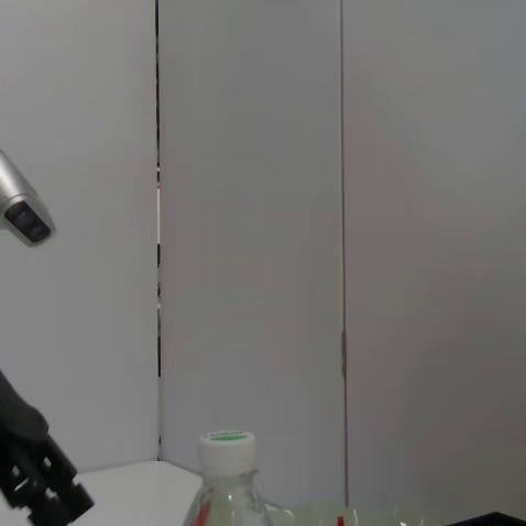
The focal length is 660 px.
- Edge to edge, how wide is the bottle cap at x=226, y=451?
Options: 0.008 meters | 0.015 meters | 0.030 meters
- 0.030 meters
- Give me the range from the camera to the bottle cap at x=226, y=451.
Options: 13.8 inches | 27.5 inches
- 13.8 inches
